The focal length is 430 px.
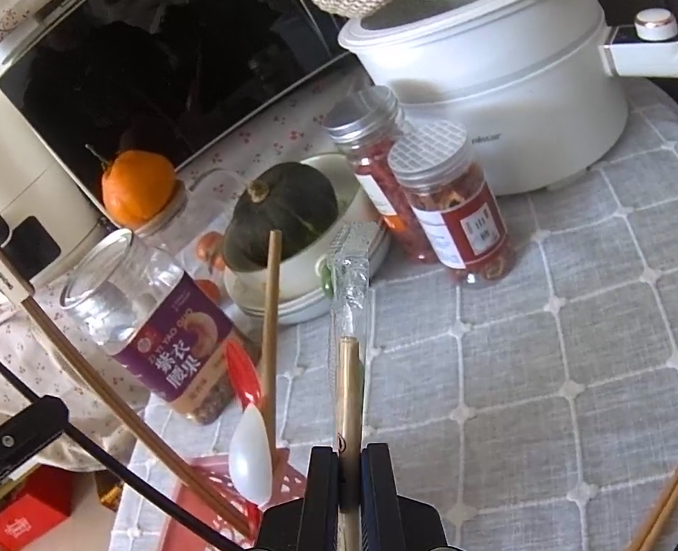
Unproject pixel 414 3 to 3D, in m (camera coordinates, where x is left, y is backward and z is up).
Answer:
(-0.064, -0.401, 0.240)

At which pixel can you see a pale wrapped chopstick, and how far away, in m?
[349, 402], 0.123 m

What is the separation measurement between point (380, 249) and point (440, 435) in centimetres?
18.3

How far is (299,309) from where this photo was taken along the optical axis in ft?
1.446

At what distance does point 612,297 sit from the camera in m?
0.319

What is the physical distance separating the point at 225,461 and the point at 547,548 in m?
0.183

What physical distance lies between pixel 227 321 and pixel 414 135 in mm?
225

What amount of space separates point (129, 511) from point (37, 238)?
0.425m

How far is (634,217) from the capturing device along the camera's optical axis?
35.2 centimetres

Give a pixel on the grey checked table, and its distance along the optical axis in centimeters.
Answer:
(623, 353), 28.8 centimeters

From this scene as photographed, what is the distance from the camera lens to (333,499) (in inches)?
3.84

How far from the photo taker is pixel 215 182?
0.588 metres

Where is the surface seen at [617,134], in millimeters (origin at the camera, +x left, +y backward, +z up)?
(-250, -404, 133)

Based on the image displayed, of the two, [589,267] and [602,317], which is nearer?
[602,317]

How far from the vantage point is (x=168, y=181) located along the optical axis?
506 millimetres

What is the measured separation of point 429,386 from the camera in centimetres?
35.3

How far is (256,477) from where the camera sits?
0.689ft

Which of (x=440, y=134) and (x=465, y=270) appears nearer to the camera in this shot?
(x=440, y=134)

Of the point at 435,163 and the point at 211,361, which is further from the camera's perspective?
the point at 211,361
